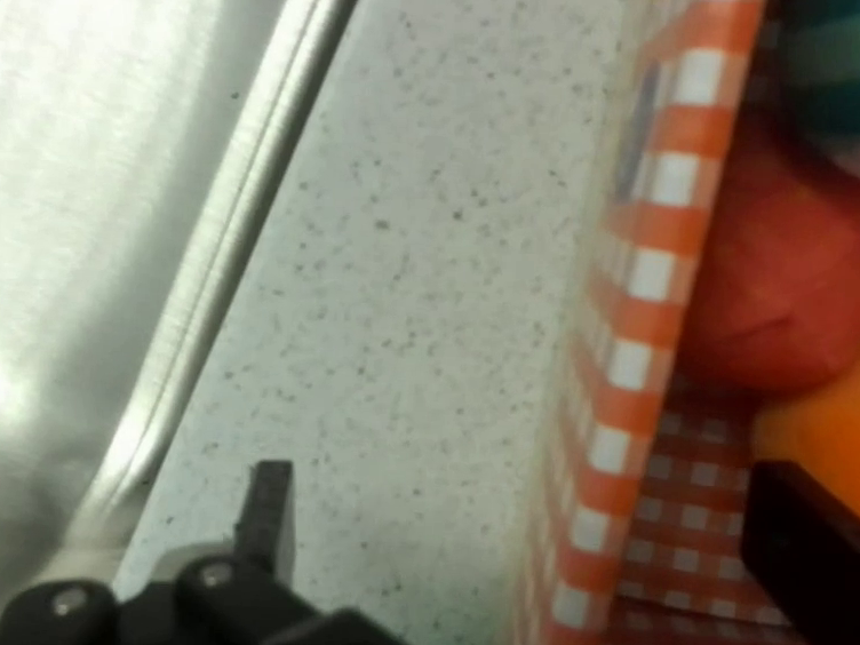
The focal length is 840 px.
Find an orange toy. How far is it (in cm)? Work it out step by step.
Position in the image: (801, 244)
Endpoints: (762, 389), (823, 162)
Size in pixels = sqrt((823 - 762)^2 + (389 - 162)^2) = 235 px
True size: about 4.5 cm
Depth = focal length * true size / size in pixels = 840 * 4.5 / 235 = 16.1 cm
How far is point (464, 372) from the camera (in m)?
0.200
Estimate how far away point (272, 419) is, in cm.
20.3
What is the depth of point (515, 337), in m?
0.198
